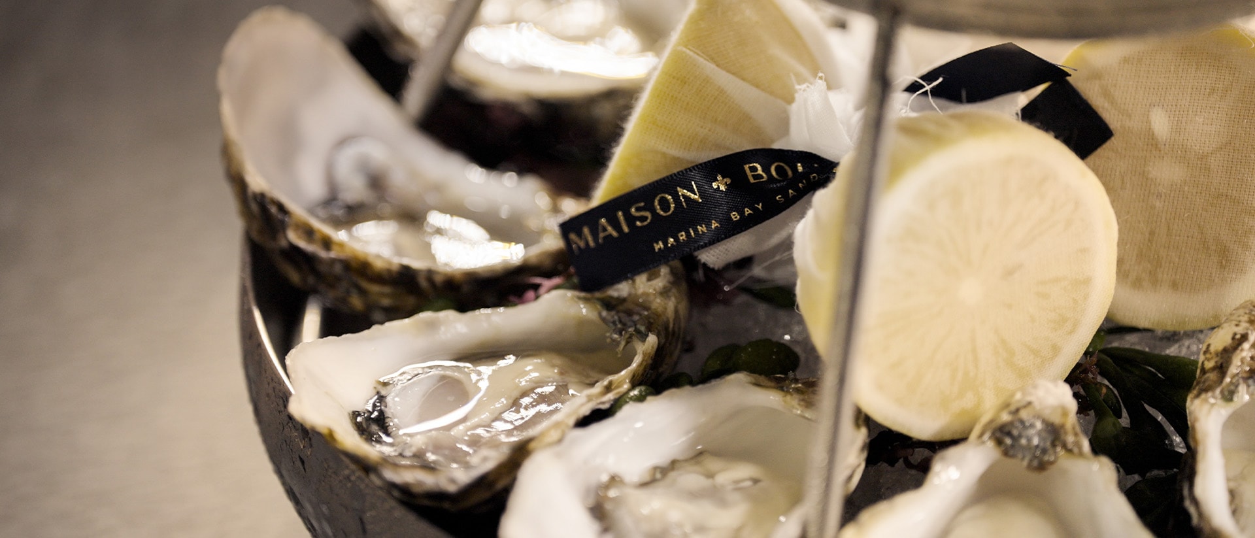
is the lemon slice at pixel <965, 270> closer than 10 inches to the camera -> yes
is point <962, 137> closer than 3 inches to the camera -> no
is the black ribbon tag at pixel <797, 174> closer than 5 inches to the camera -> no
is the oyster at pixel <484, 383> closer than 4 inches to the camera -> no
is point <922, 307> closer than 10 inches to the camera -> yes
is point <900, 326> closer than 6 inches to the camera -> no
